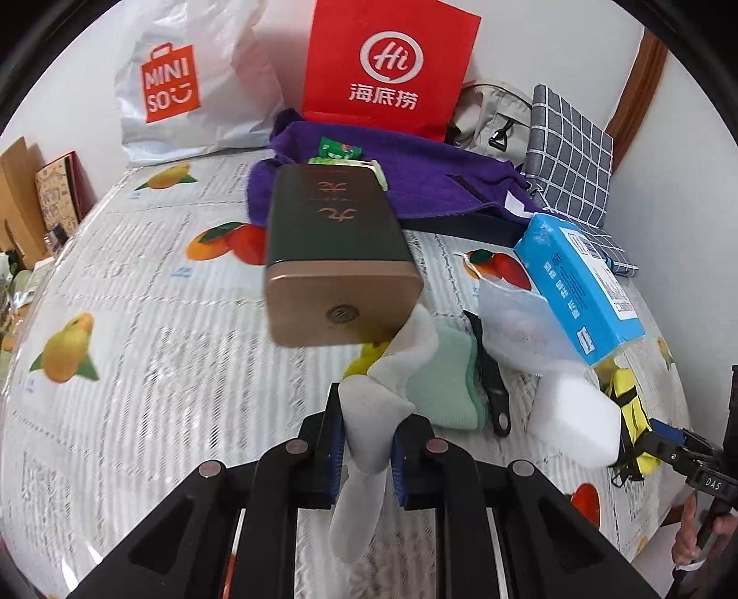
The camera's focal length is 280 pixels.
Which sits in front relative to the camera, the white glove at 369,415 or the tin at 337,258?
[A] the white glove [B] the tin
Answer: [A]
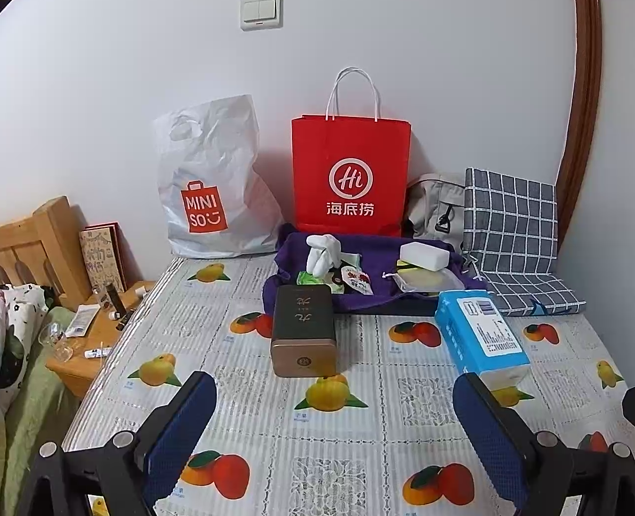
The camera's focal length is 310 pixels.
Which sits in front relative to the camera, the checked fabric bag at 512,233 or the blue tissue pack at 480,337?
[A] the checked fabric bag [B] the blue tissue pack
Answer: [B]
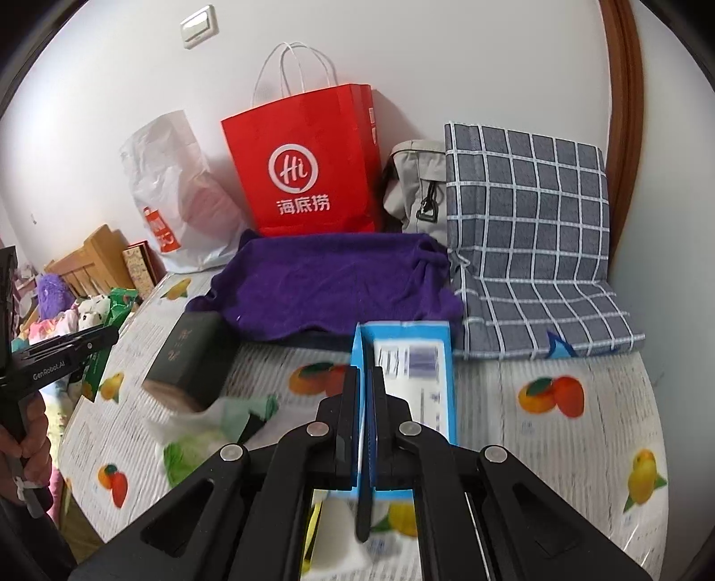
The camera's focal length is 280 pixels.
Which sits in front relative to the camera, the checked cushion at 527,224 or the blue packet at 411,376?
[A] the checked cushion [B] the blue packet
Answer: [B]
